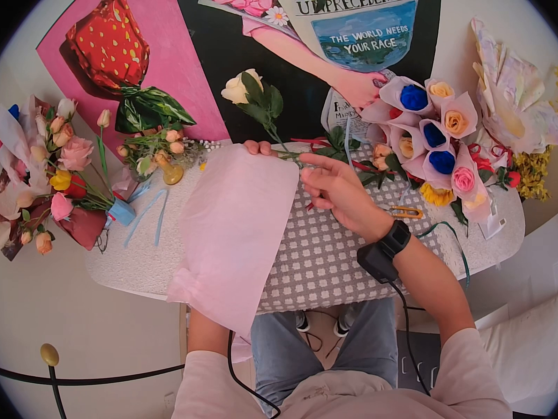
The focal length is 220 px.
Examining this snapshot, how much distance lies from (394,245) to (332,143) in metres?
0.256

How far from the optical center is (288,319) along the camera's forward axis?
1.979 ft

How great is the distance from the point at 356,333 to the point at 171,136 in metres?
0.734

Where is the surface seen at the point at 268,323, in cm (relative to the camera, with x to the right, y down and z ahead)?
(-3.3, 33.5, 57.3)

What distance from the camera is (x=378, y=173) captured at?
1.337ft

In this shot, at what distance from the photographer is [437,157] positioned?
330 millimetres

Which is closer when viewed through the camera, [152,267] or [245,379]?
[152,267]

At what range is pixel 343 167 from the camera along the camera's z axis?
12.45 inches

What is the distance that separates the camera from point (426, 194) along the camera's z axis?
372 mm

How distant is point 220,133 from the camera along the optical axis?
0.522 meters

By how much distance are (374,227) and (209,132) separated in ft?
1.486

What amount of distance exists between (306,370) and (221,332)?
398 mm

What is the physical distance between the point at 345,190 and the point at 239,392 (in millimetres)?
324

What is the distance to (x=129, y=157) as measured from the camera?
453mm

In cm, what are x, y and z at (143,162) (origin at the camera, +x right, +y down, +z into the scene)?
(-32.5, -11.5, 43.1)

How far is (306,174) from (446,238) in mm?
311

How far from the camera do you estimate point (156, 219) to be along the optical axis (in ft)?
1.475

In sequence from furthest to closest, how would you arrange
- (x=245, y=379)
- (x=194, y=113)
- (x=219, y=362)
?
(x=245, y=379)
(x=194, y=113)
(x=219, y=362)

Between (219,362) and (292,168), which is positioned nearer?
(219,362)

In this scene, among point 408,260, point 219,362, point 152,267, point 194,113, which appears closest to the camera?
point 219,362

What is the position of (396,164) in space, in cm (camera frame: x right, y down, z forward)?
(24.5, -9.6, 39.6)

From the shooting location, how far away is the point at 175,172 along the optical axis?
1.596 feet
